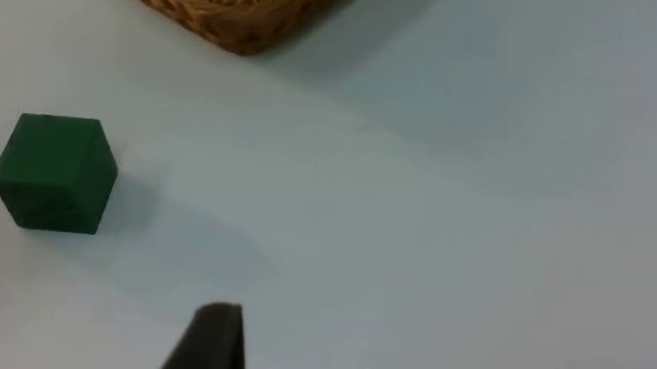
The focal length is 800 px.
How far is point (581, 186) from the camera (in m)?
0.470
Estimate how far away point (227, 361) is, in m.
0.097
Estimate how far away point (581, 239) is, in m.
0.447
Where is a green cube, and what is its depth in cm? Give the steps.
Pixel: (54, 177)
Opposite edges: (49, 230), (59, 116)
Span in the image = sqrt((59 - 49)^2 + (230 - 116)^2) = 114 px
True span: about 6.8 cm
Depth = focal length * true span / span in the image = 800 * 6.8 / 114 = 47.7 cm
